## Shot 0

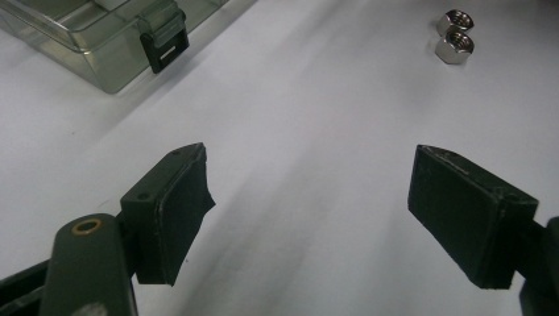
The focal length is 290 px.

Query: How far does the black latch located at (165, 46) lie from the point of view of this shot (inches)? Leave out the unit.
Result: 5.9
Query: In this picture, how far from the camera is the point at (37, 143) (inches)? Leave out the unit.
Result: 5.3
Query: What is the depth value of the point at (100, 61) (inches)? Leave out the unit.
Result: 5.2
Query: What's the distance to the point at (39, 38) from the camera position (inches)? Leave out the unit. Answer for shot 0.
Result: 5.4
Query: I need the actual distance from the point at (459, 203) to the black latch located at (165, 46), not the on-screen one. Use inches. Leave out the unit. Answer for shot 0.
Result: 5.9
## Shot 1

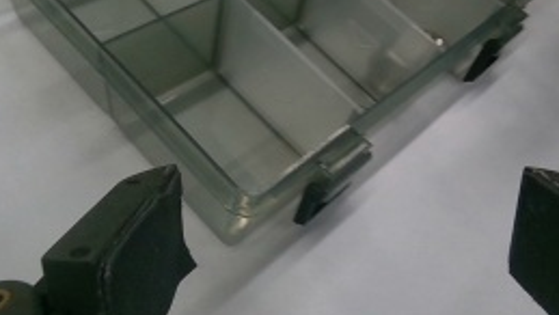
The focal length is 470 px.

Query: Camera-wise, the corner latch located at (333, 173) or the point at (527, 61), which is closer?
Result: corner latch located at (333, 173)
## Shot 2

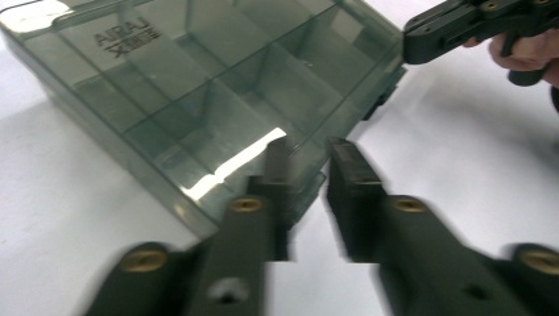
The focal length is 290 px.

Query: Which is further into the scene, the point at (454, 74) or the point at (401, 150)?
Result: point at (454, 74)
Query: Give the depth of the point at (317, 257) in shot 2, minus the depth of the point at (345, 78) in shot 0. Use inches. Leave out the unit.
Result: -1.1
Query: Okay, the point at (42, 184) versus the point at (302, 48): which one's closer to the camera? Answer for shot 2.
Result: point at (42, 184)
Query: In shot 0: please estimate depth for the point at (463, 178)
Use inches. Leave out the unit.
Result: 2.9
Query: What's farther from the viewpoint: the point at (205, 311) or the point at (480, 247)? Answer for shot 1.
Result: point at (480, 247)
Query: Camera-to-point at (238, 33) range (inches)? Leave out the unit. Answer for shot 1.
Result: 6.7
